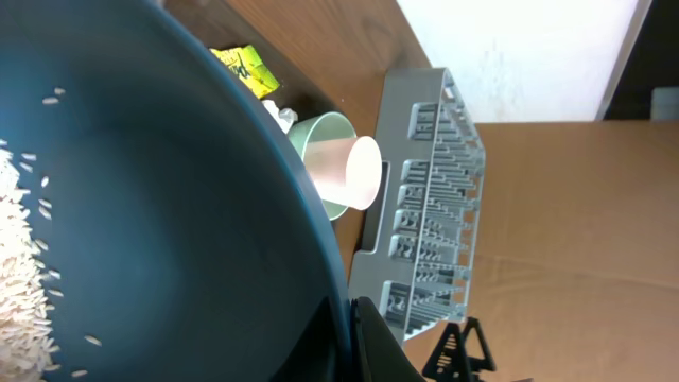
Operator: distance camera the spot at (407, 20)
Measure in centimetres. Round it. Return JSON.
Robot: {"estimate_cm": 66}
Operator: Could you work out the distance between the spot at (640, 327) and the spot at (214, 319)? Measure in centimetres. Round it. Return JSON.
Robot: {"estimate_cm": 109}
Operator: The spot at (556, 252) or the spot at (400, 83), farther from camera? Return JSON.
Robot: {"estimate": "spot at (556, 252)"}
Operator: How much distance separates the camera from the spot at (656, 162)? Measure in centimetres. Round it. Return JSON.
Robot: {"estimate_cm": 88}
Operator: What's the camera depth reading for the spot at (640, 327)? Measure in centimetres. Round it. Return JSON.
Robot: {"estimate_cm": 84}
